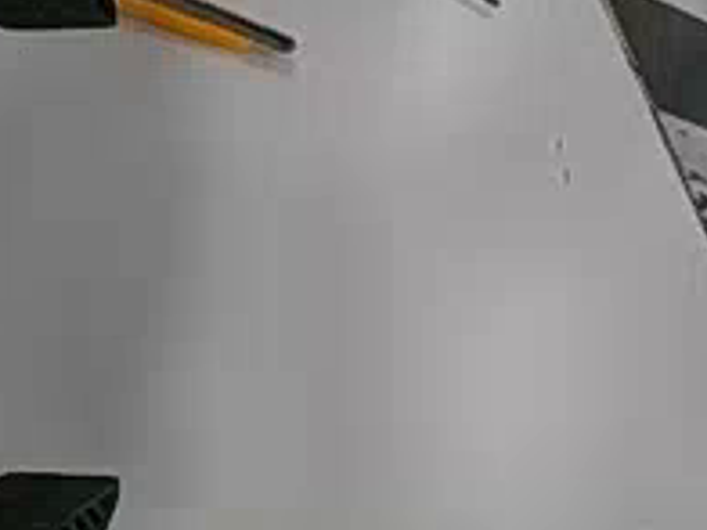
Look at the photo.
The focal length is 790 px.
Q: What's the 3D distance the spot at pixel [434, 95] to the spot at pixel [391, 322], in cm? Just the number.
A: 22.8
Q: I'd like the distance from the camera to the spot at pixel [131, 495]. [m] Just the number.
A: 0.325
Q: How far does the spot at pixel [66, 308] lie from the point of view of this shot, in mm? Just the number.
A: 364
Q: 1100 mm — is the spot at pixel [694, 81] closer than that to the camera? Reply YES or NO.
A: NO
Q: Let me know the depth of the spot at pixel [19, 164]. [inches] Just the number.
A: 15.8
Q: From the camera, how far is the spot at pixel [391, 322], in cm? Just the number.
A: 43.8
